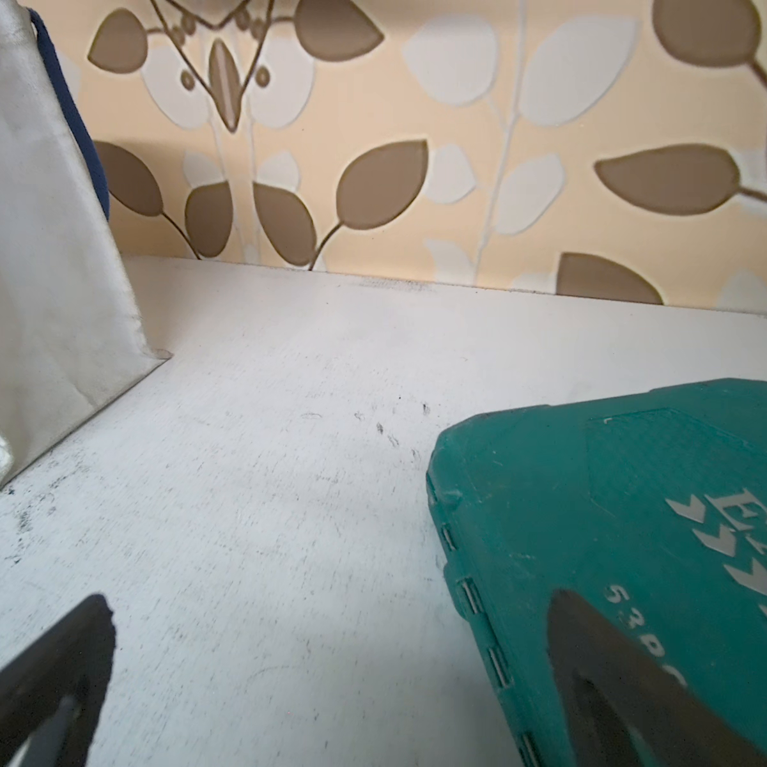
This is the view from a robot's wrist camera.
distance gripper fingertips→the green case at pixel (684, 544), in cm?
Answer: roughly 15.3 cm
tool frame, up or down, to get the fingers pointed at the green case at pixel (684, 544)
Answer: down
